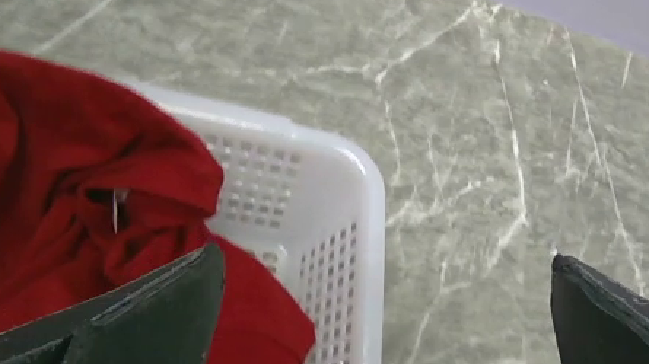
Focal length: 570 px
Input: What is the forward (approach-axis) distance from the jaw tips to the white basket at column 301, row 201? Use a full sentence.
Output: Along the gripper's pointing direction, the white basket at column 301, row 201 lies ahead of the fingertips by 0.157 m.
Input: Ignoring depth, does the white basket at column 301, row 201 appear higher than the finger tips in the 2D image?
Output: Yes.
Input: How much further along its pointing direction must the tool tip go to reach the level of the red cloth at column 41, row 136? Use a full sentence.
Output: The approach depth from the fingertips to the red cloth at column 41, row 136 is about 0.135 m.
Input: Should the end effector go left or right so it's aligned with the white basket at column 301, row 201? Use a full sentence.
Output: To reach the white basket at column 301, row 201, the hand has to go left.
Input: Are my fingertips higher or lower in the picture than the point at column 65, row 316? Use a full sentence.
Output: In the picture, the fingertips appear higher than the point at column 65, row 316.
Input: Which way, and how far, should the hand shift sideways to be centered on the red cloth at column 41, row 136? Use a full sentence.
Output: The lateral shift required before the jaws line up with the red cloth at column 41, row 136 is 0.193 m left.
